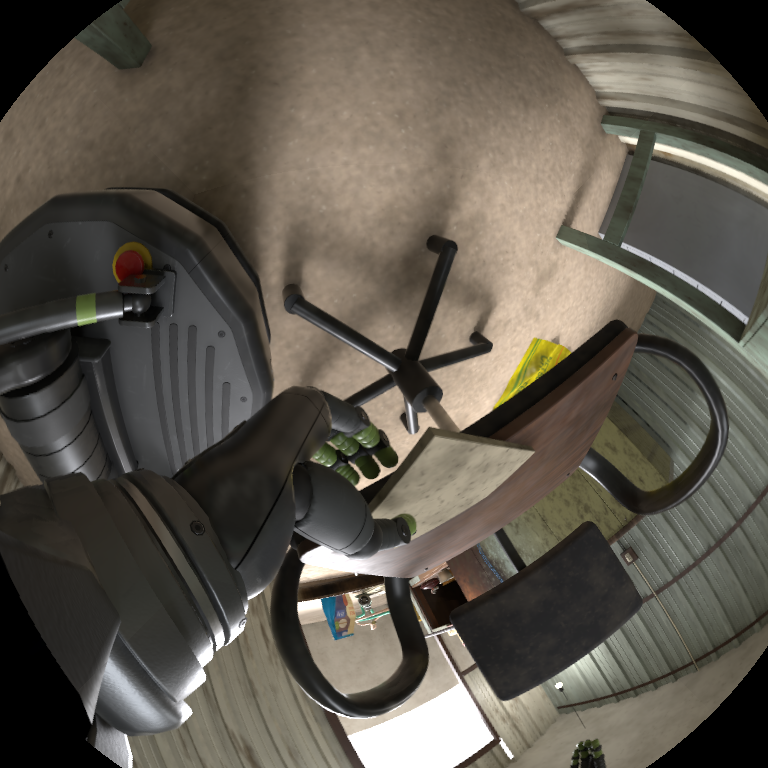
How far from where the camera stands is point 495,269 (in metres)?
0.644

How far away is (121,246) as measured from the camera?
155 millimetres

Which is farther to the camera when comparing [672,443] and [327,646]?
[327,646]

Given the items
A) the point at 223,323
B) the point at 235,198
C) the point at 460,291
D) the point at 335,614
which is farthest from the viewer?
the point at 335,614

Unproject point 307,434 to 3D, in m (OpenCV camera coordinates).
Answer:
(-0.031, 0.020, 0.109)

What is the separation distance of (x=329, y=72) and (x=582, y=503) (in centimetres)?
167.3

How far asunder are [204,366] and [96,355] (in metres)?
0.129

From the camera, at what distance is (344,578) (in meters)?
1.865

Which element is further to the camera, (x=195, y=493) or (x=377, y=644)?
(x=377, y=644)

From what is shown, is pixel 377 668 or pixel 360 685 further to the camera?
pixel 377 668

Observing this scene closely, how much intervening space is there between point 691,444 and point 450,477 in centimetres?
206.0

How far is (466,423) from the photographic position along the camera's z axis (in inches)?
40.60

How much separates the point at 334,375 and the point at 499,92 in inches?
31.33

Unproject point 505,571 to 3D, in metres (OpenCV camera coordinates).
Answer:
(0.714, 1.102, 1.282)

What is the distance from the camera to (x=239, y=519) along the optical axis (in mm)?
62

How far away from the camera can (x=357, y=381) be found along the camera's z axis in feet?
2.300

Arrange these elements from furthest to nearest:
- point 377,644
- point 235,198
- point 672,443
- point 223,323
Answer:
point 377,644
point 672,443
point 235,198
point 223,323

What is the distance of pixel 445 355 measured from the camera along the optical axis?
637mm

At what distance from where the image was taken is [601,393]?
0.842 feet

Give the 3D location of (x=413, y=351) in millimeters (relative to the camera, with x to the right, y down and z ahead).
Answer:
(60, -66, 567)

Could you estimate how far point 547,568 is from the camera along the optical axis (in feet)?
1.444

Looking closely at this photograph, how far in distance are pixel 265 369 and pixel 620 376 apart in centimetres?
43.9

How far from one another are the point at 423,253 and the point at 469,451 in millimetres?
500
